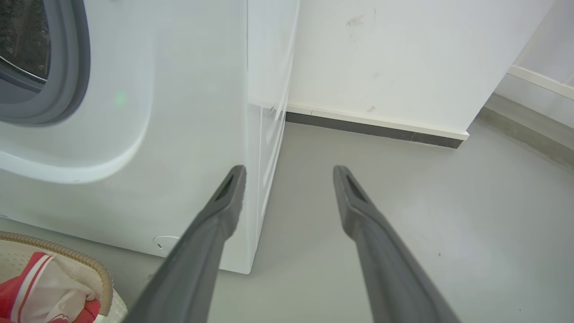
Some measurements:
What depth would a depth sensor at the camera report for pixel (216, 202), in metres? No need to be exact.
0.09

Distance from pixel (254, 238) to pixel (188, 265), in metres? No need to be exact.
0.36

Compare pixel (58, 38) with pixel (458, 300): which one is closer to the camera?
pixel (58, 38)

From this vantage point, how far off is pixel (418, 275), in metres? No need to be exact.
0.06

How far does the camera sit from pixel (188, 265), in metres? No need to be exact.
0.06

